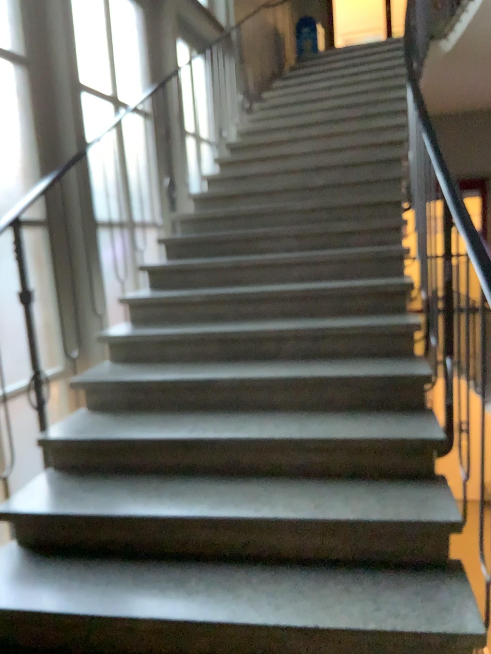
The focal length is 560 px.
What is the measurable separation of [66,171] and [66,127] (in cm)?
30

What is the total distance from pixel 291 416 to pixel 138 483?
0.67 metres

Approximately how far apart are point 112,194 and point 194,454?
6.24 ft

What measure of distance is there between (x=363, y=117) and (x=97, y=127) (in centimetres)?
237

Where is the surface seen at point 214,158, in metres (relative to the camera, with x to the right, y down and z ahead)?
(-0.26, -1.40, 4.82)

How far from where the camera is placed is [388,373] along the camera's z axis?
2.35m

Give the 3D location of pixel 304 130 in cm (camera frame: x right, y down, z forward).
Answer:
(53, -169, 495)

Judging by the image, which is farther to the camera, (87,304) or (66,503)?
(87,304)

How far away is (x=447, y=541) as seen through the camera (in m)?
1.77

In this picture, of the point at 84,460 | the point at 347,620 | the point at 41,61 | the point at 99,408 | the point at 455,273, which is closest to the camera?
the point at 347,620

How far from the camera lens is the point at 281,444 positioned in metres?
2.11

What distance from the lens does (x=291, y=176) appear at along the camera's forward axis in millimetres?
4242

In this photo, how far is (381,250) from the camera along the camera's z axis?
10.3 feet

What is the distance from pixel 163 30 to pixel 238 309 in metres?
2.83

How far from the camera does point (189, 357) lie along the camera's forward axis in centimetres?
275

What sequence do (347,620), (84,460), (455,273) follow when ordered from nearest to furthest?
(347,620)
(455,273)
(84,460)

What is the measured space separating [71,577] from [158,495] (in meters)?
0.38

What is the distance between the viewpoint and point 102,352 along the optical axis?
3252 mm

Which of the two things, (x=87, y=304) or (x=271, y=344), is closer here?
(x=271, y=344)

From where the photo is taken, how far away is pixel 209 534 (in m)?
1.89

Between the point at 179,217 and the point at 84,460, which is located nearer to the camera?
the point at 84,460

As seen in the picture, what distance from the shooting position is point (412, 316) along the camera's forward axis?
2621 mm

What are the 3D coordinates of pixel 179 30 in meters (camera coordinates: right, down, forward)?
(-0.55, -2.45, 4.71)
